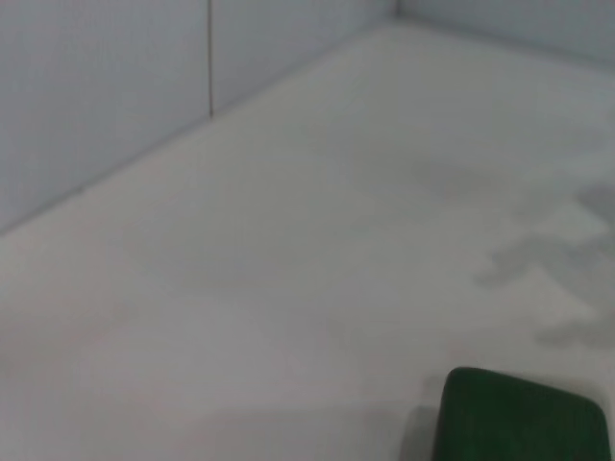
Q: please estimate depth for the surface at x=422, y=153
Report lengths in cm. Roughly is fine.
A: 47cm
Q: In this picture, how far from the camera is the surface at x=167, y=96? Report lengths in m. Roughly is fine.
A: 0.42m
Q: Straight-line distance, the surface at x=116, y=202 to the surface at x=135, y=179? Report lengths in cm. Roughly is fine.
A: 3cm
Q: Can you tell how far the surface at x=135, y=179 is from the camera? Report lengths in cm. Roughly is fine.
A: 41cm
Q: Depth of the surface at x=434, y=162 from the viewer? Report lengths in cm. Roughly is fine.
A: 46cm
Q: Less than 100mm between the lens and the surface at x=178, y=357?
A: No
